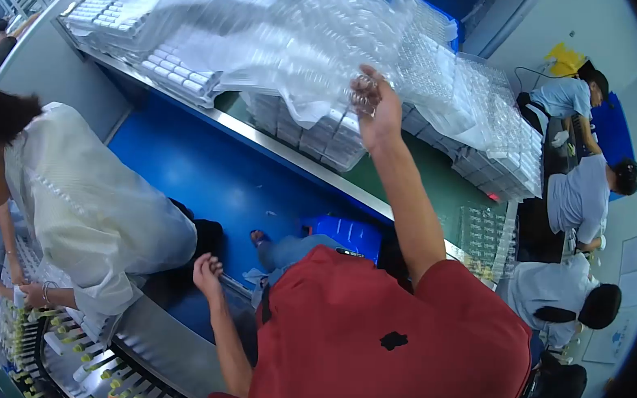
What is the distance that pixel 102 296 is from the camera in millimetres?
312

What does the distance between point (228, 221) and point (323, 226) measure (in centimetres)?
72.3

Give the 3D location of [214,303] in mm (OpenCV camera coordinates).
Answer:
(-232, 247, 509)

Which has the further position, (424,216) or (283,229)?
(283,229)

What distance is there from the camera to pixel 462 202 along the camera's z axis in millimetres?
845

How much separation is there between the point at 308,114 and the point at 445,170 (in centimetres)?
65.8

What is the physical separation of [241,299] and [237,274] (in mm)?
158

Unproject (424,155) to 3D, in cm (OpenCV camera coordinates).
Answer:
(43.8, -16.9, 94.5)

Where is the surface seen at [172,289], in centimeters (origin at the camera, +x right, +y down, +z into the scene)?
(-59.0, 39.1, 86.1)

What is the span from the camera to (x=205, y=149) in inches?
53.77

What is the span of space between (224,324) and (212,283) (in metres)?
0.104

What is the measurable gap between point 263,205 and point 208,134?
1.798ft

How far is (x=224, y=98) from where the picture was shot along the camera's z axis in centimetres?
76.7

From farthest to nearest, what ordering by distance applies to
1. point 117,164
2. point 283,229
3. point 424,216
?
point 283,229
point 117,164
point 424,216

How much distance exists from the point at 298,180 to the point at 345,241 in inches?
26.62

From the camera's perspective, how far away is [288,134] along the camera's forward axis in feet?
2.439

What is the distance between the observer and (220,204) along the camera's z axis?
4.667ft

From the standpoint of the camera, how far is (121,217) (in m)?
0.414

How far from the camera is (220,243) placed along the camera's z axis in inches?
52.94

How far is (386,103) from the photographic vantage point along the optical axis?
1.167 feet

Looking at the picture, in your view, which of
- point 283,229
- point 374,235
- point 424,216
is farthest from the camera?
point 283,229

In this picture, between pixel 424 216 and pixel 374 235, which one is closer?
pixel 424 216

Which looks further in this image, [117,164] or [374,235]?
[374,235]
